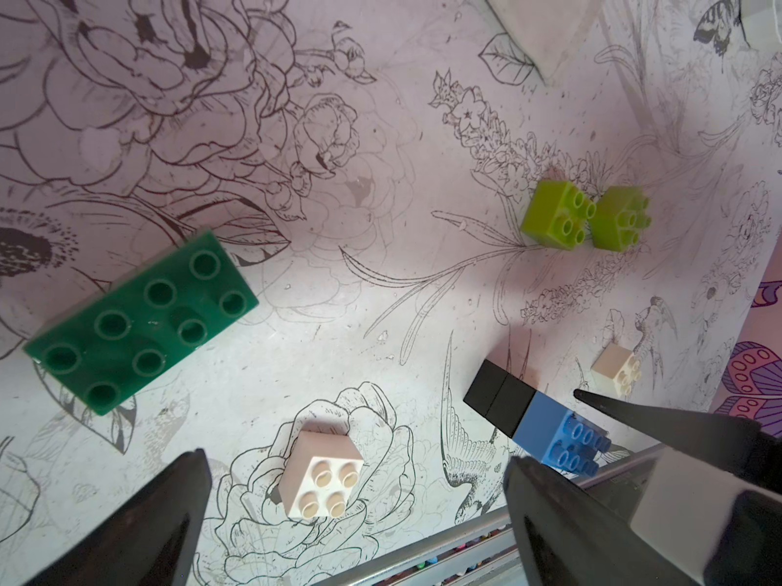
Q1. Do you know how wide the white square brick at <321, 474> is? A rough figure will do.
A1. Edge to edge, the white square brick at <321, 474> spans 4 centimetres.

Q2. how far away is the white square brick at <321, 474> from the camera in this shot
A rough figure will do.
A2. The white square brick at <321, 474> has a depth from the camera of 16 centimetres.

